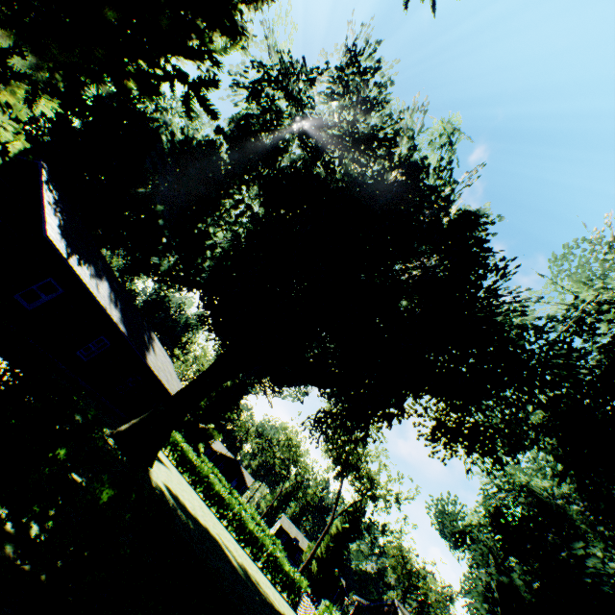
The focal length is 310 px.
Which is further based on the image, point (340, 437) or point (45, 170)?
point (340, 437)

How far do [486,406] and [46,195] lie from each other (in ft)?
84.9

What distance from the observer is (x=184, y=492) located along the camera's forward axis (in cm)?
2202

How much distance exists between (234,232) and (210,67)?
680cm

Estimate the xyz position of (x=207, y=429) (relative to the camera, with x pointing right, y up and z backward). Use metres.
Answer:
(-14.92, -18.06, -45.69)

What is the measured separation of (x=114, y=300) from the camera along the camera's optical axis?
1888cm

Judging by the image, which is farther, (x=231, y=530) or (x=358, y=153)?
(x=231, y=530)

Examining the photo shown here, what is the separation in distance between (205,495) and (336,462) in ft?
64.7

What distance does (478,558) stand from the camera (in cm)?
2380

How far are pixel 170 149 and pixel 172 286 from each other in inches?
925

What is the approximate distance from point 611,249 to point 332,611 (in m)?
31.2

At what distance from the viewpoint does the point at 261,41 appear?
16734mm

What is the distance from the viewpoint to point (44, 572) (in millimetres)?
4078

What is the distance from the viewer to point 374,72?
59.2 feet

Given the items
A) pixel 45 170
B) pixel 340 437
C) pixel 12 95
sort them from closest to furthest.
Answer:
pixel 12 95 < pixel 45 170 < pixel 340 437

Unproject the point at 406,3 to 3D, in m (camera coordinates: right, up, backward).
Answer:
(1.59, 4.87, -4.92)

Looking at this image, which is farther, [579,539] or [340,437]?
[340,437]

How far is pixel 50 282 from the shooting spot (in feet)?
79.0

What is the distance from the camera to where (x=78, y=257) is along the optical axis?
1513cm

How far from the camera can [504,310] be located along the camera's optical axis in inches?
672

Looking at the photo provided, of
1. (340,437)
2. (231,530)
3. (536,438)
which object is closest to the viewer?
(536,438)

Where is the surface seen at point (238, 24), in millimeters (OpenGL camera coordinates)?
(-2737, 11274, -12250)

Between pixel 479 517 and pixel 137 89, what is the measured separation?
34.6 meters
